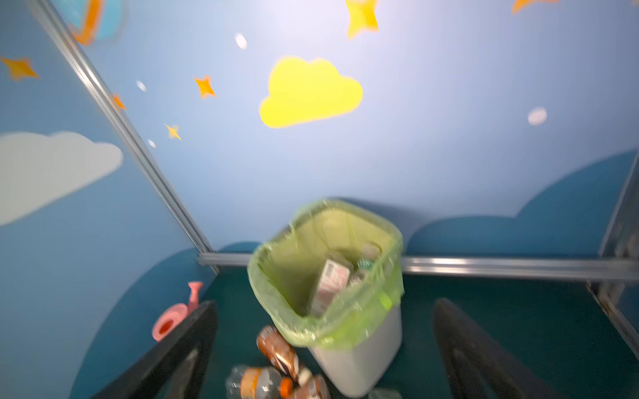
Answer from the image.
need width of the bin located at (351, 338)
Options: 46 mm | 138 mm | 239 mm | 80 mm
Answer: 239 mm
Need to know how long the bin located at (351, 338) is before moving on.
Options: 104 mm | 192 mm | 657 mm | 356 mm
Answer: 356 mm
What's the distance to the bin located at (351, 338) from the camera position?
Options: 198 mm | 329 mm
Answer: 329 mm
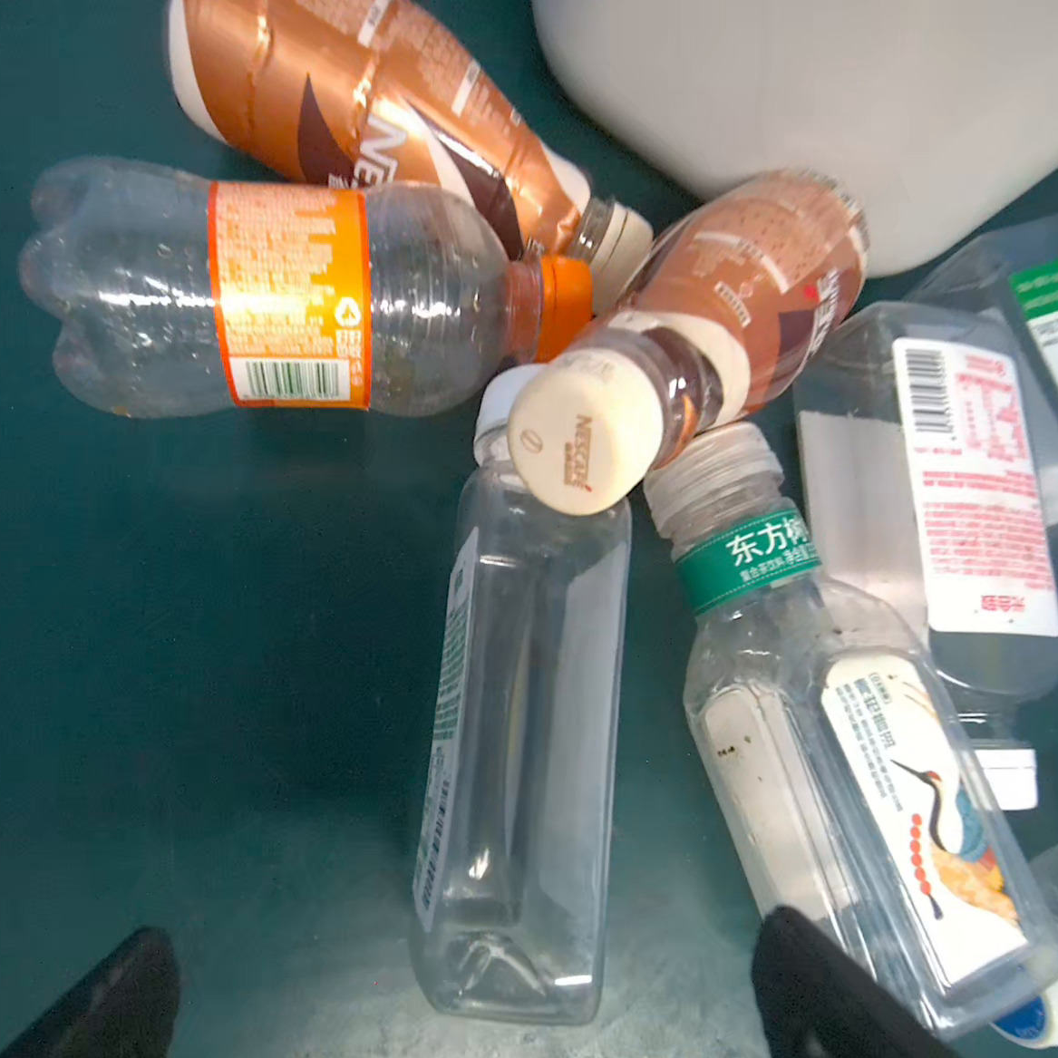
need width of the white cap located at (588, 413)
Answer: 32 mm
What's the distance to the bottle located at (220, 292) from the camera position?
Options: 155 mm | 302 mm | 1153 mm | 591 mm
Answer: 155 mm
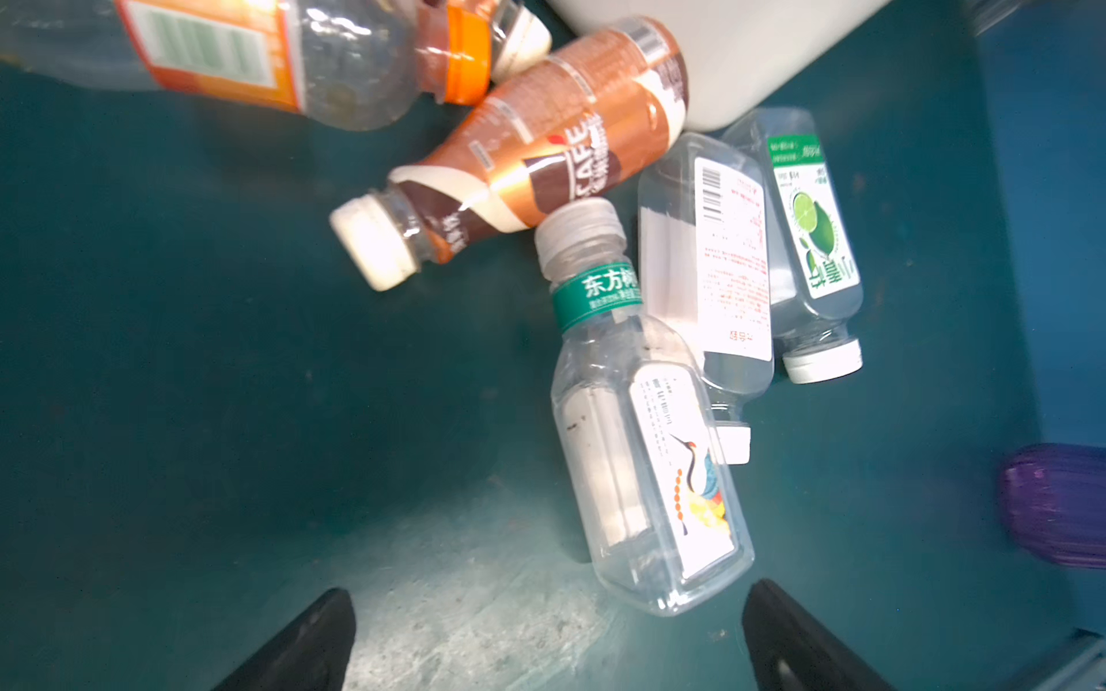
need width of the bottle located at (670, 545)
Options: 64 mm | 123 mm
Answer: 64 mm
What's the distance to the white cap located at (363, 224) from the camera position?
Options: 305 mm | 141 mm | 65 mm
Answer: 141 mm
